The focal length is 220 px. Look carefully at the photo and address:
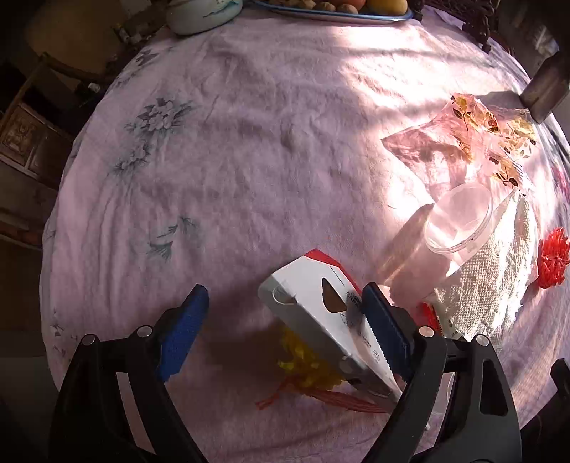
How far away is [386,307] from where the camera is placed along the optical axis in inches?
3.32

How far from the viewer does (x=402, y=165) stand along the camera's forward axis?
5.69 inches

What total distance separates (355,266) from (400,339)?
6.7 centimetres

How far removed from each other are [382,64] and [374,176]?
0.156 metres

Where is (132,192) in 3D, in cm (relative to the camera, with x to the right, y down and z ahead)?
(-13.6, -3.1, 15.9)

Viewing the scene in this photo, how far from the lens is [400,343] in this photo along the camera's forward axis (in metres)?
0.065

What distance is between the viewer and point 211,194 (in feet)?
0.494

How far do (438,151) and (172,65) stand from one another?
0.331 m

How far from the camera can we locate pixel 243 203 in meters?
0.147

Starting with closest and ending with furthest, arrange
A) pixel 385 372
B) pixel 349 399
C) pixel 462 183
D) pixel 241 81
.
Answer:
pixel 385 372, pixel 349 399, pixel 462 183, pixel 241 81

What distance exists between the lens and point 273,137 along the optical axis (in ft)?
0.517

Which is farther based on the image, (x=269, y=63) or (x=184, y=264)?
(x=269, y=63)

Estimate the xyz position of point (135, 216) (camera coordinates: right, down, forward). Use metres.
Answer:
(-0.127, -0.010, 0.153)

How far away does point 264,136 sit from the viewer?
0.520 feet

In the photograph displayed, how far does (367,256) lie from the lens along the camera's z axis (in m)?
0.131

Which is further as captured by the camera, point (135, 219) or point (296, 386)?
point (135, 219)

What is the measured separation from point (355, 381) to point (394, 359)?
27 mm
